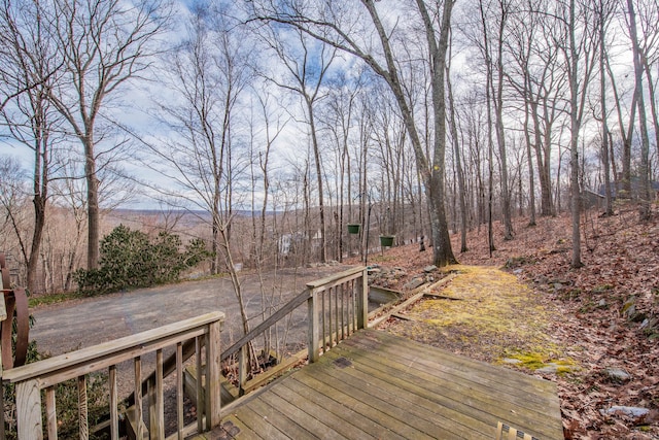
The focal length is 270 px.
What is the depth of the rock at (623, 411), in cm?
205.9
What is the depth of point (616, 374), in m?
2.497
